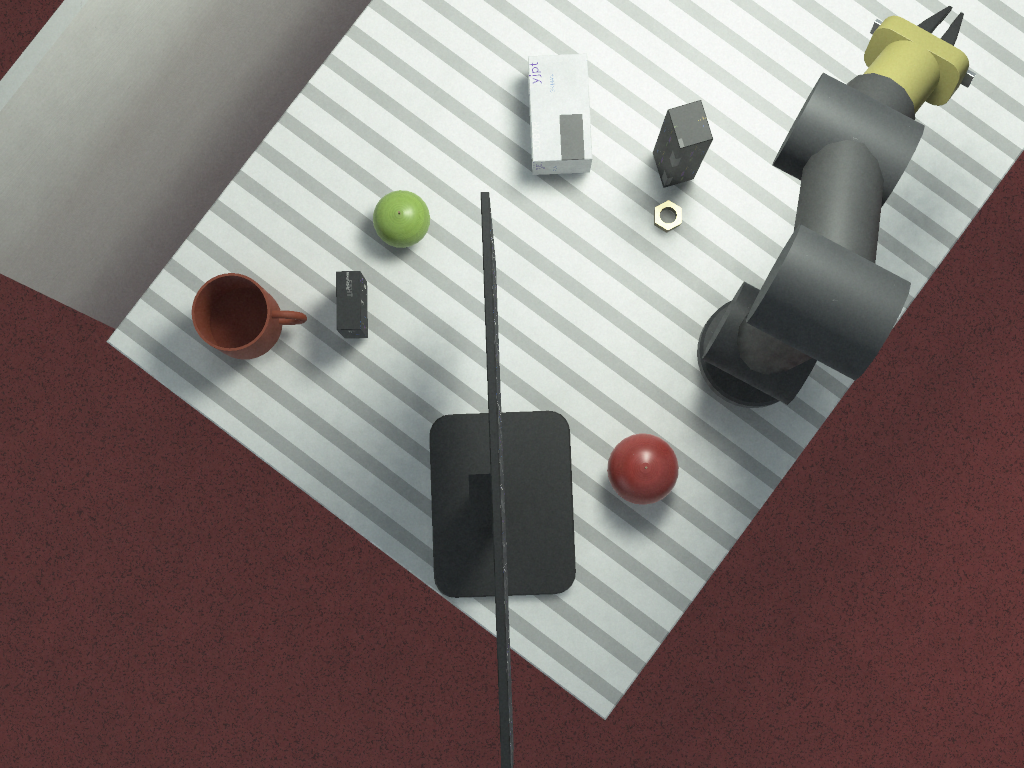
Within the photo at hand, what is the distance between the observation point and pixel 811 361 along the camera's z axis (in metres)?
1.736

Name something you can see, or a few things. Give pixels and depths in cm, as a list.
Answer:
- box (682, 143): 171.8 cm
- mug (239, 316): 190.2 cm

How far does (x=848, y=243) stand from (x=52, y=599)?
1.832m

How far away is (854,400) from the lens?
278.7 centimetres

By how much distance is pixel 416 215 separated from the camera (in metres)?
1.857

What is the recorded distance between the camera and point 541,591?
186.4cm

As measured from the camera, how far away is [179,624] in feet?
9.050

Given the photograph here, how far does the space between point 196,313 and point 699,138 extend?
61.4cm

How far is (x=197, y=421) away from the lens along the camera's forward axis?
9.156 ft

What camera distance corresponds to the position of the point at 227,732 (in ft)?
8.993

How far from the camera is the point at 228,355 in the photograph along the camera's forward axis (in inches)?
74.17

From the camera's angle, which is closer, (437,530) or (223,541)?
(437,530)

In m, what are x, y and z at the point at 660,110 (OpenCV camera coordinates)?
(0.183, -0.337, 1.926)

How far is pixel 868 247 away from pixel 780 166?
0.505 feet

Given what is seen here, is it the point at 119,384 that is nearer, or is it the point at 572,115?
the point at 572,115

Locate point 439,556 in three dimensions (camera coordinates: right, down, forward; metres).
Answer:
(-0.087, 0.206, 1.869)

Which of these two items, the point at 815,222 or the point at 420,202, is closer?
the point at 815,222

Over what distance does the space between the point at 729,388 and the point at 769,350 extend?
0.281m
